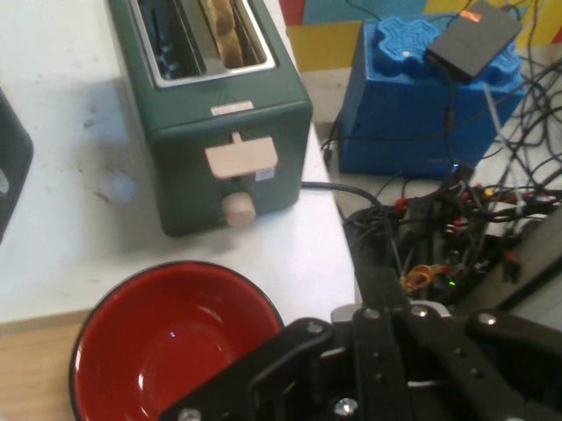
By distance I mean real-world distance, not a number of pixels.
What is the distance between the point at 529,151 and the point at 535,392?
4.419 ft

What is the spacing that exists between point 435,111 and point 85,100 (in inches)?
27.29

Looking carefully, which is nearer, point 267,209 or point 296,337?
point 296,337

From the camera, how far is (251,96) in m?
0.393

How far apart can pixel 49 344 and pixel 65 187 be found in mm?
158

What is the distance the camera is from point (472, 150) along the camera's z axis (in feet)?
3.742

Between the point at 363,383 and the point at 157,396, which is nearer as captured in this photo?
the point at 363,383

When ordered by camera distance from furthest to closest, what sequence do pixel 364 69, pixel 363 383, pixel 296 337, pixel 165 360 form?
1. pixel 364 69
2. pixel 165 360
3. pixel 296 337
4. pixel 363 383

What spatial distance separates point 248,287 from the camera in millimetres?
421

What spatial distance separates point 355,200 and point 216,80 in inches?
32.97

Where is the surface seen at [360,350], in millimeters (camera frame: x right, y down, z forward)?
(17, 31, 116)

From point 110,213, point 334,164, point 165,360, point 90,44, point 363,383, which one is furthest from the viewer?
point 334,164

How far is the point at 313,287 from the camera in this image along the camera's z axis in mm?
494

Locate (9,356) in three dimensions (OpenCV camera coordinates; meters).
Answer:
(-0.220, 0.119, 0.434)

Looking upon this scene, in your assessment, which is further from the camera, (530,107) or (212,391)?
(530,107)

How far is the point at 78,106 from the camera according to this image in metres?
0.576

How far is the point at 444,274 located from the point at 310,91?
2.454ft

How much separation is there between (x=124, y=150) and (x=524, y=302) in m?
0.482

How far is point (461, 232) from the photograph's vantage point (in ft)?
2.581

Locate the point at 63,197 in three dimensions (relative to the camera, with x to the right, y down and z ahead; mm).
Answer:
(-211, -12, 518)

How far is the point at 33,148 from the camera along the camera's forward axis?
54.3 cm

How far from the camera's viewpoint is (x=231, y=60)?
409mm

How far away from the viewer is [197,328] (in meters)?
0.445
